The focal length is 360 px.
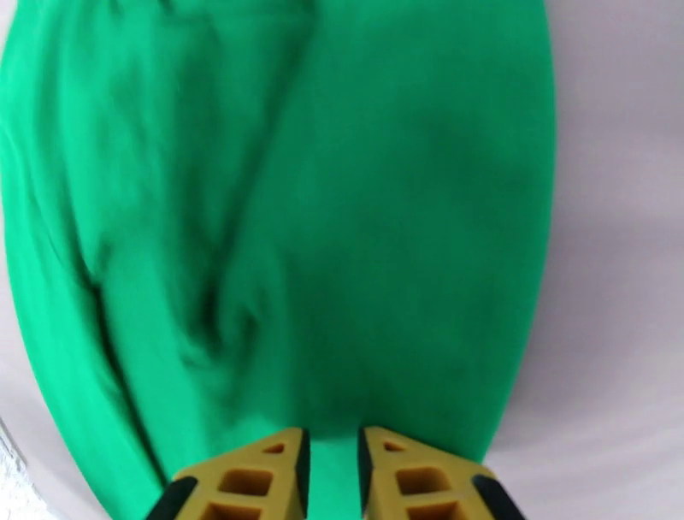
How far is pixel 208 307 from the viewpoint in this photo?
9.0 centimetres

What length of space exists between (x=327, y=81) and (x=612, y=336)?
0.09 metres

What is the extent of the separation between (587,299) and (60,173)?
0.17 metres

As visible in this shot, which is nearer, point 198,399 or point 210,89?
point 210,89

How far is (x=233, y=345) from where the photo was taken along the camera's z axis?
0.293ft

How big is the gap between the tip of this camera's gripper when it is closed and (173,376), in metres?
0.06

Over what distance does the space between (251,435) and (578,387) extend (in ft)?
0.30

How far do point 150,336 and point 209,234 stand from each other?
0.143ft

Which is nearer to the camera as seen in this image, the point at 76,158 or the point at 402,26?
the point at 402,26

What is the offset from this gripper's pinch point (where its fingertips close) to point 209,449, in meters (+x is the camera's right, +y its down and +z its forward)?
(-0.046, 0.013, 0.012)

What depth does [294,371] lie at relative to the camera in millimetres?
85

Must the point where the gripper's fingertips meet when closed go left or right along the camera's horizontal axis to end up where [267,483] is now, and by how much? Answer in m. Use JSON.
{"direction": "left", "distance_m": 0.018}

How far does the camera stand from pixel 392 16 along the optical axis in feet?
0.20

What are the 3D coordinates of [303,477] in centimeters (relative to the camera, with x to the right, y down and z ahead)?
(-0.9, 5.3, 7.7)

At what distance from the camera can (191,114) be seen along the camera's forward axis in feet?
0.26

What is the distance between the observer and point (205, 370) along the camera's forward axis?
94 mm

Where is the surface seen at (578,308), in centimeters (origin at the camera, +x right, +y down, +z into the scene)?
(5.6, 1.0, 7.0)

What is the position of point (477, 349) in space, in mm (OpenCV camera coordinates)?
(30, 19, 74)

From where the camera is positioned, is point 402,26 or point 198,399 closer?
point 402,26

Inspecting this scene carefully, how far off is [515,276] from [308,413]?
6.0 centimetres

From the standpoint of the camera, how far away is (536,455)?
8.2cm

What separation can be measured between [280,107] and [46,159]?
10.9 cm

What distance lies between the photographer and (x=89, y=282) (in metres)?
0.10

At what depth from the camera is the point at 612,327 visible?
0.224 feet

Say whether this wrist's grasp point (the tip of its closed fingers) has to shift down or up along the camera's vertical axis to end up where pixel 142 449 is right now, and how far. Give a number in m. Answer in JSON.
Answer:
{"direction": "down", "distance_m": 0.028}
